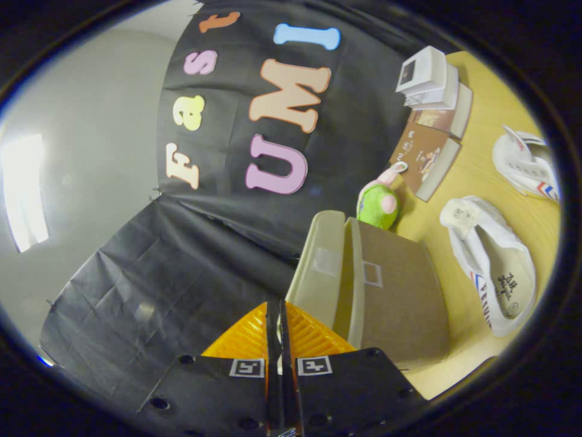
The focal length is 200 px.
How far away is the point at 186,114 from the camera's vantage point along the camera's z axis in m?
0.898

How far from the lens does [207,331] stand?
0.723 metres

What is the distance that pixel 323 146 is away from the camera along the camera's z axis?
858 mm

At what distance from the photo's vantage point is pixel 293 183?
3.349 feet

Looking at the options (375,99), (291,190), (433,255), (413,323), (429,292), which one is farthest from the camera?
(291,190)

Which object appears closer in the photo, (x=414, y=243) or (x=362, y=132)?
(x=414, y=243)

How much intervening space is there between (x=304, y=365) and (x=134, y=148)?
5.736 ft

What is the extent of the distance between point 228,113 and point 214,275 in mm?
989

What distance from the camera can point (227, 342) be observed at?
8.2cm

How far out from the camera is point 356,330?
0.129 m

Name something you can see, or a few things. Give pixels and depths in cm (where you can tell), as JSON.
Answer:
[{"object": "wooden table", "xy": [488, 102]}, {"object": "storage box", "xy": [398, 292], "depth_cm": 18.4}, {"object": "pale translucent lid", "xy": [319, 267]}]

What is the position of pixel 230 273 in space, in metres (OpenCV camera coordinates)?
(-0.332, 0.346, 1.019)

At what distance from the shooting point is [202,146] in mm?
1015

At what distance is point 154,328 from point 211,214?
90.9 centimetres

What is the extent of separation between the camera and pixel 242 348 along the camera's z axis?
7.8 cm

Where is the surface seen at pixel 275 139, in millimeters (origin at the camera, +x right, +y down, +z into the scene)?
(-69, -441, 895)

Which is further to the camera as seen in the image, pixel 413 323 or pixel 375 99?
pixel 375 99

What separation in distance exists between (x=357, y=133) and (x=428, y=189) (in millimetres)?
553
